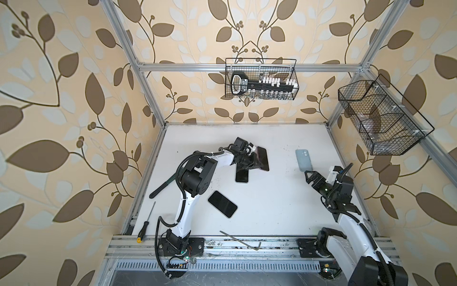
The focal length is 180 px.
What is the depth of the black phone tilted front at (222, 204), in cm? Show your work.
True span ≈ 14.2 cm
Opposite edges: (211, 195), (233, 212)
Span in the image = √((233 - 211)² + (212 - 195)²) = 28 px
Depth = focal length · true span / span in the image = 180 · 14.2 / 28 = 91.3 cm
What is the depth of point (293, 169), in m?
0.999
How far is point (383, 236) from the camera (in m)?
0.807
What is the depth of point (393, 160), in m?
0.776
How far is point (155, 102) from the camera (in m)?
1.120
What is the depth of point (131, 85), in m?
0.936
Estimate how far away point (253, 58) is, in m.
0.906
